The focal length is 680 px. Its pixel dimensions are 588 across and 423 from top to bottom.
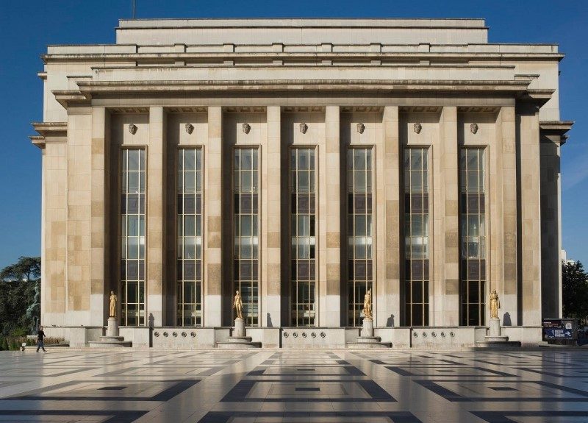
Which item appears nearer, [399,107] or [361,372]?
[361,372]

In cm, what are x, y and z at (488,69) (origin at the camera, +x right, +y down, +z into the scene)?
(1596, -1165, 5553)

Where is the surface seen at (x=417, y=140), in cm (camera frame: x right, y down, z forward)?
(1005, -573, 5488)

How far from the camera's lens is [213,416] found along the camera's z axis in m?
14.4

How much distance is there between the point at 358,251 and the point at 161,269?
15.6 m

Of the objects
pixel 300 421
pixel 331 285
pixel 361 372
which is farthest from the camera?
pixel 331 285

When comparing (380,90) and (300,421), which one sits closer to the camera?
(300,421)

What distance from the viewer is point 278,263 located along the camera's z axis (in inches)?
2048

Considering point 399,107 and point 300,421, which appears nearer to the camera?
point 300,421

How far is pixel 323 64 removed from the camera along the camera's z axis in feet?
190

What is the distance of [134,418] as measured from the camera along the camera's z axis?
1420 cm

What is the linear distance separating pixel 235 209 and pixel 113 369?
28.3 m

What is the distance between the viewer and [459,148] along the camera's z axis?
54344 mm

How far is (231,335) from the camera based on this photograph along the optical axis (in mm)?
48812

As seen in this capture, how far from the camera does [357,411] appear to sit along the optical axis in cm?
1511

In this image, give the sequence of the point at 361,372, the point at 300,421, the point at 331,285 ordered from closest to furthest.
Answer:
the point at 300,421 < the point at 361,372 < the point at 331,285

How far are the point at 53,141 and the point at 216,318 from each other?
2263 centimetres

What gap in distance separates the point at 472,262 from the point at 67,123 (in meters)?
35.0

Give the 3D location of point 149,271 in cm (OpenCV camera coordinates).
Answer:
(-1111, 464, 5203)

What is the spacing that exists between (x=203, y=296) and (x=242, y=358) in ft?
61.9

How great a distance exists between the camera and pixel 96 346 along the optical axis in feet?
156

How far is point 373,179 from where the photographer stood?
5428 centimetres

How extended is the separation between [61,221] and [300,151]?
2178cm
